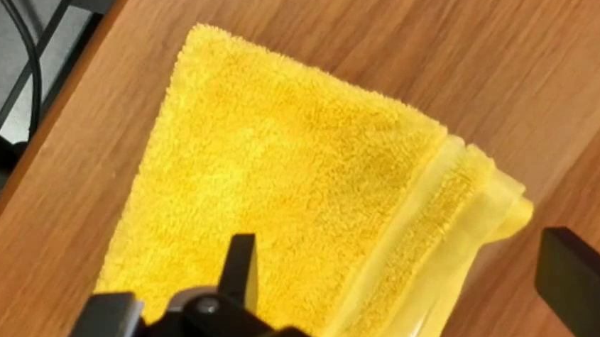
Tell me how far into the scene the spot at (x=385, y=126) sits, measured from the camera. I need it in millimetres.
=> About 241 mm
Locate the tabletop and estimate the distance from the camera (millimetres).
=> (x=530, y=76), 262 mm
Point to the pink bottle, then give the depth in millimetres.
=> Not in the image
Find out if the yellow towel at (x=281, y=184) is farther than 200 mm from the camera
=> Yes
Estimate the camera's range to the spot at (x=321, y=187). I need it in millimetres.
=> About 252 mm
